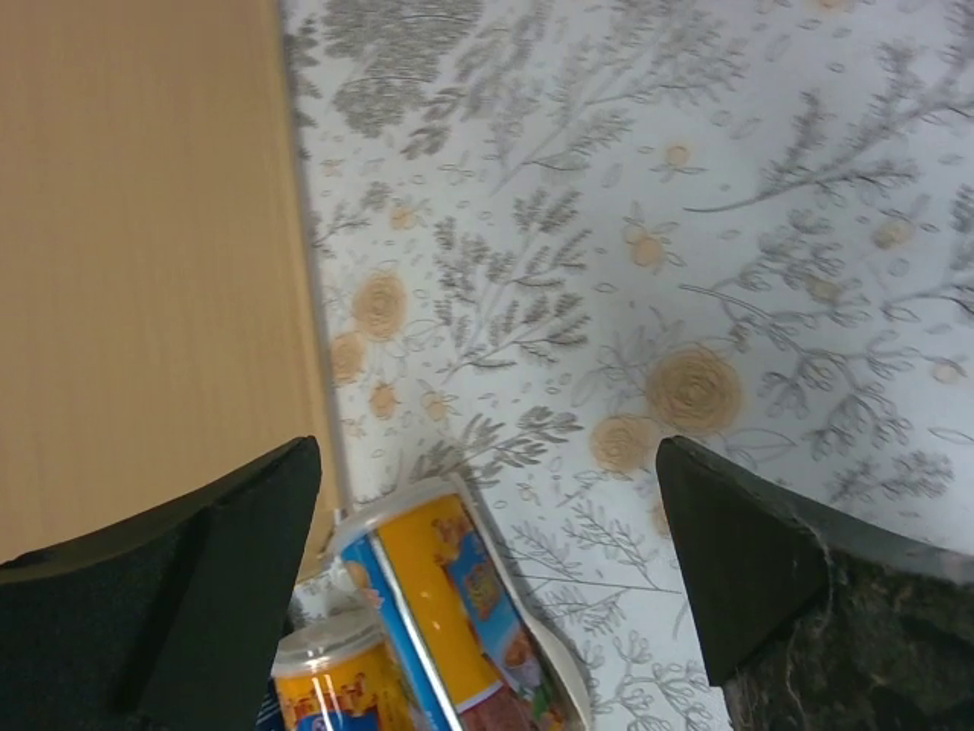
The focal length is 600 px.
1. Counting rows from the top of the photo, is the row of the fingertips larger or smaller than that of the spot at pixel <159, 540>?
The row number is smaller for the fingertips.
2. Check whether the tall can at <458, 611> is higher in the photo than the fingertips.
No.
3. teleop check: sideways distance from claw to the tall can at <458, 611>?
My estimate is 14 mm left.
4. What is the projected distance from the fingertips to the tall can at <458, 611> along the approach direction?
6 mm ahead.
